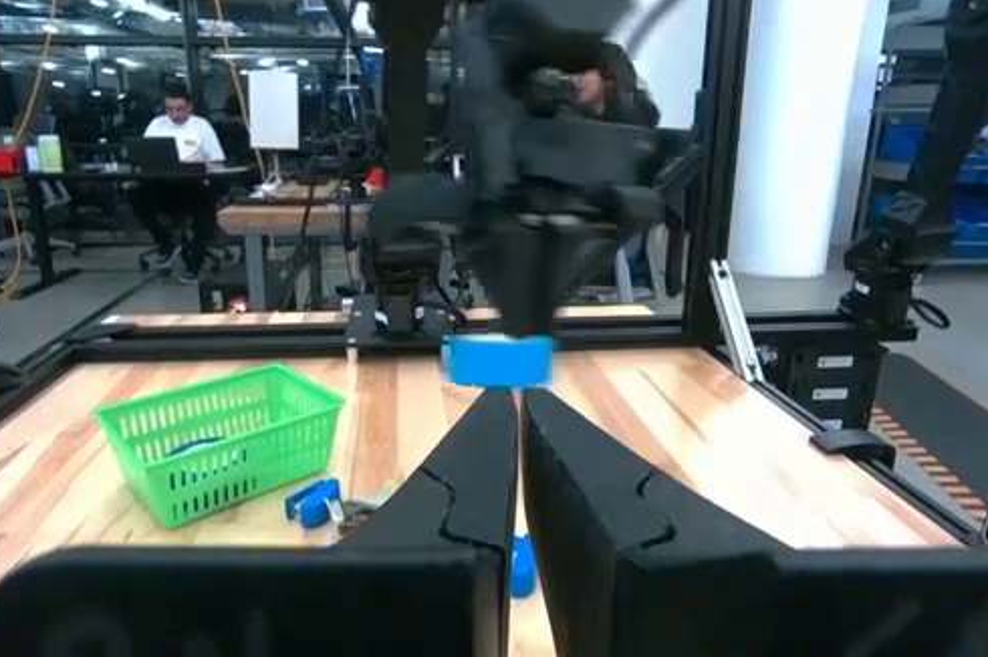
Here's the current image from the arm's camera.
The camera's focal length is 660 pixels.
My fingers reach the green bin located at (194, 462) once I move 18.6 cm left, 19.1 cm down and 27.0 cm forward.
